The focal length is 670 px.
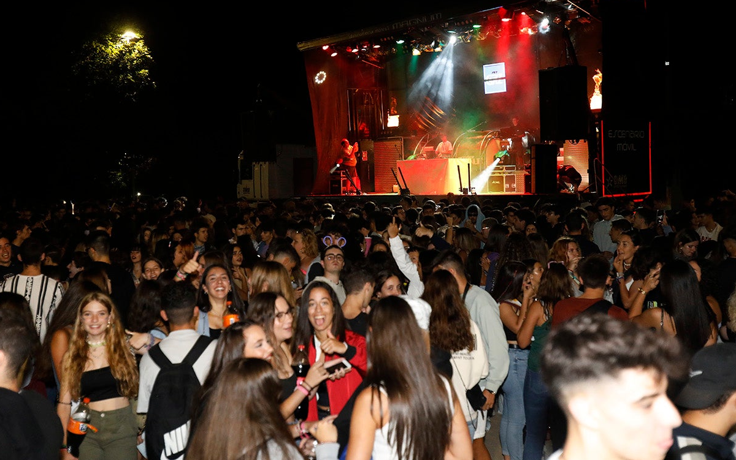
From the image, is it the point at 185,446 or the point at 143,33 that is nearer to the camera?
the point at 185,446

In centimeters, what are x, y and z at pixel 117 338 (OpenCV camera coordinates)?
(-148, 64, 391)

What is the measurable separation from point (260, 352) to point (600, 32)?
18657 mm

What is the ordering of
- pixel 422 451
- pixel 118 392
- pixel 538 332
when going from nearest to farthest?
pixel 422 451
pixel 118 392
pixel 538 332

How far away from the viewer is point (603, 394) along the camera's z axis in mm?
1548

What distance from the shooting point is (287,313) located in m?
3.85

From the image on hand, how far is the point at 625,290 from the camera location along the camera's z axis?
565cm

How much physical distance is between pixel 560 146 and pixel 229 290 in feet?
53.0

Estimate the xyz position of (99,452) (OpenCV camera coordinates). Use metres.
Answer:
(-1.53, 1.27, 3.77)

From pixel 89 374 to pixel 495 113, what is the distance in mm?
19722

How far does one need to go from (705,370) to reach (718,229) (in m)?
6.88

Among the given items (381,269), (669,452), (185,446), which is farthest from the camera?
(381,269)

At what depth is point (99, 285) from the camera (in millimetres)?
4881

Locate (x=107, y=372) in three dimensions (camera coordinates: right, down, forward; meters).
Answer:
(-1.50, 0.82, 3.81)

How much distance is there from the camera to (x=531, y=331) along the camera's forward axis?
4586 millimetres

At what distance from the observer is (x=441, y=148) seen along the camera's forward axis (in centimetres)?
2270

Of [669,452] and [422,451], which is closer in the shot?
[669,452]

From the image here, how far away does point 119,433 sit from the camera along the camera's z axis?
150 inches

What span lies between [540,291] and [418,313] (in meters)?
1.46

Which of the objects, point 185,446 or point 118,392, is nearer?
point 185,446

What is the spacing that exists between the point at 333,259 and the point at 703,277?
288 cm

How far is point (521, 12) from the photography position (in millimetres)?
18559

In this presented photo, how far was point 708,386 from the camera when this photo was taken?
7.52 ft
